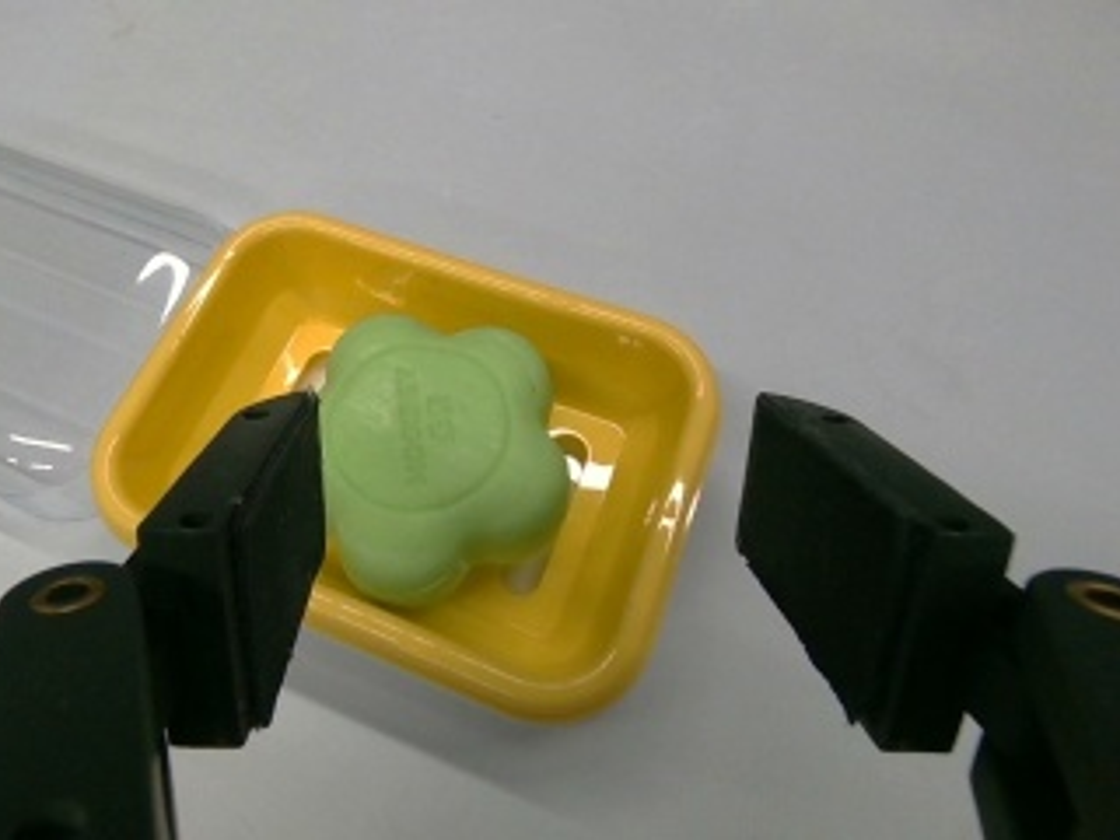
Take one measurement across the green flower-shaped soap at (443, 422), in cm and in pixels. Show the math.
True size ~ 5.6 cm
Edge pixels: (438, 330), (453, 588)
Size in pixels = sqrt((453 - 438)**2 + (588 - 330)**2) = 258 px
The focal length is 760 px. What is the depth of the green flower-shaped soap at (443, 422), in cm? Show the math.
Depth = focal length * true size / size in pixels = 760 * 5.6 / 258 = 16.5 cm
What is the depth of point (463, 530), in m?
0.152
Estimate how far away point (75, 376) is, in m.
0.222
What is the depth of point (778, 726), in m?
0.174
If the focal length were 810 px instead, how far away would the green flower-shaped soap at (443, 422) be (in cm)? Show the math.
Depth = focal length * true size / size in pixels = 810 * 5.6 / 258 = 17.6 cm
